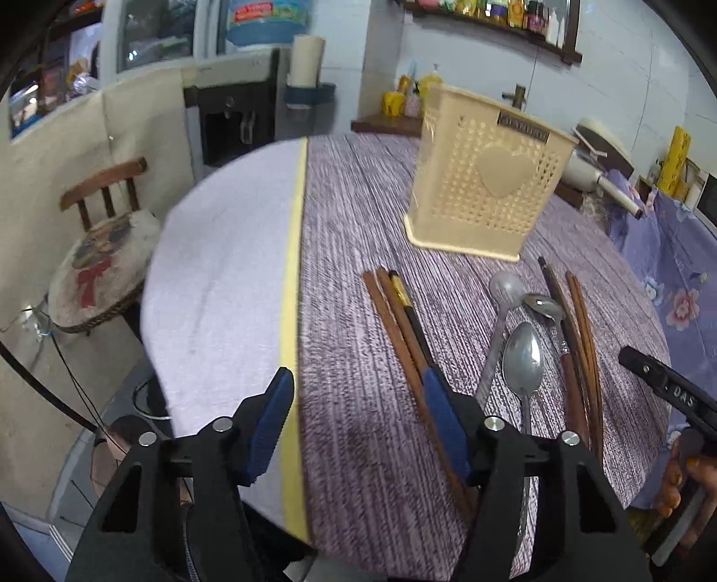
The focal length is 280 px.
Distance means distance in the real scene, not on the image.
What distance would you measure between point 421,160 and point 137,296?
1.526 ft

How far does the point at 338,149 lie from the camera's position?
1.520 ft

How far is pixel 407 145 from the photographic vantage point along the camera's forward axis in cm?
54.5

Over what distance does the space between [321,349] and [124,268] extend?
42.8 centimetres

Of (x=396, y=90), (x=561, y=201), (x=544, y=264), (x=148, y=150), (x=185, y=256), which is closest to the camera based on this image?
(x=185, y=256)

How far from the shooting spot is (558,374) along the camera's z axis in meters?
0.172

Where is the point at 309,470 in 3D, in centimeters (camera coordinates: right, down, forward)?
(-2.5, 8.6, 11.9)

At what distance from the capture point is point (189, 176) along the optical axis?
30.26 inches

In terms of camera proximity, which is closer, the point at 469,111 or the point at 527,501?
the point at 527,501

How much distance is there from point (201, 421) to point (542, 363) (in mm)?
221

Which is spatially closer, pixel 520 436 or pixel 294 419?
pixel 520 436

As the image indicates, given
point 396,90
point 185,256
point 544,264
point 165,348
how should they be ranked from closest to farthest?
point 165,348 → point 185,256 → point 544,264 → point 396,90

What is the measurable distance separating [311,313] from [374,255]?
0.282 feet

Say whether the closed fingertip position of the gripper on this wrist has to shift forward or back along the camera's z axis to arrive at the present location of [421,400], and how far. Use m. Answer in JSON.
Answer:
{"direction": "forward", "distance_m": 0.022}

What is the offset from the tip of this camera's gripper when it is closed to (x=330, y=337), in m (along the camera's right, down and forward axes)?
(-0.018, -0.010, 0.048)

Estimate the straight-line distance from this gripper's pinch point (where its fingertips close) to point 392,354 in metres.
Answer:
0.049

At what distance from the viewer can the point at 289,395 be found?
10.8 centimetres

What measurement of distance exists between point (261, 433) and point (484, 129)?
9.35 inches

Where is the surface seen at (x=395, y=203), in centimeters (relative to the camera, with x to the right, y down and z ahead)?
(4.4, -11.9, 32.1)

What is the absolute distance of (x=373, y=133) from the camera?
0.756 metres

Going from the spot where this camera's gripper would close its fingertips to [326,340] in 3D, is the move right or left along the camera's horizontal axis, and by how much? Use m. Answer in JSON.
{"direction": "left", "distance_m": 0.021}

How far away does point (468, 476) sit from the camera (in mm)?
61

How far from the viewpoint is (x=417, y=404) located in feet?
0.498

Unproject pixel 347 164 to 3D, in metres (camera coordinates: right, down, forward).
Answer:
(-0.020, -0.220, 0.405)

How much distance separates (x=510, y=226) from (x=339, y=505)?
0.271 metres

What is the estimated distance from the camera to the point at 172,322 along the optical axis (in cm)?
16.8

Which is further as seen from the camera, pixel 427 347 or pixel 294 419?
pixel 427 347
